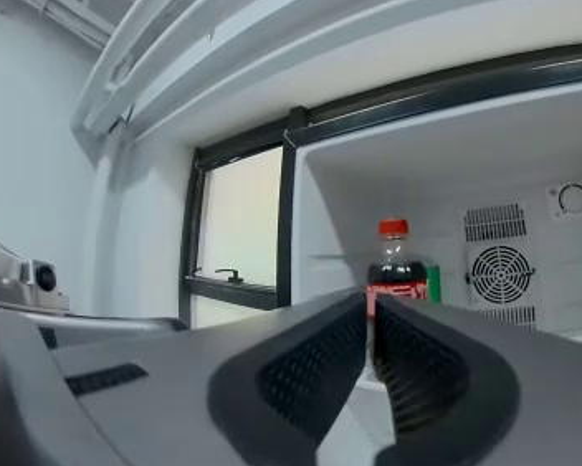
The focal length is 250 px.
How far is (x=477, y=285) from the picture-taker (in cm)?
28.2

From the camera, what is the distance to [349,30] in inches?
26.92

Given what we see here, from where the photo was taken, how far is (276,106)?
1.132 meters

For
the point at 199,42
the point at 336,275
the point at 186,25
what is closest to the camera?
the point at 336,275

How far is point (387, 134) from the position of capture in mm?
191

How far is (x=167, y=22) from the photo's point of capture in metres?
0.916

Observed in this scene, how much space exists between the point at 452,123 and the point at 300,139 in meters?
0.156

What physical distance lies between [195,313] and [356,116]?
1.681 m

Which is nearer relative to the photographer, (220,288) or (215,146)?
(220,288)

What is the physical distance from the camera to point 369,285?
0.758 ft

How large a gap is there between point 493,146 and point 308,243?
0.208m

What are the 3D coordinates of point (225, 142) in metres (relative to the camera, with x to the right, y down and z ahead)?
(-0.428, -0.542, 1.544)

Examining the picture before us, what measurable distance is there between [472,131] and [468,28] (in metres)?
0.743

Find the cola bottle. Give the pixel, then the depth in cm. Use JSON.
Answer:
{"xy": [391, 261], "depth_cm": 22.3}

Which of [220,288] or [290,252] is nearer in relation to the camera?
[290,252]

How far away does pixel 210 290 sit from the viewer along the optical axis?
1467 mm

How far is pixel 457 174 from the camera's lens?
0.243 meters

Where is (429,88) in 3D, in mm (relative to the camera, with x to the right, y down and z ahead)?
(512, -557, 750)

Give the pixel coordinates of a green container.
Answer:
(434, 283)
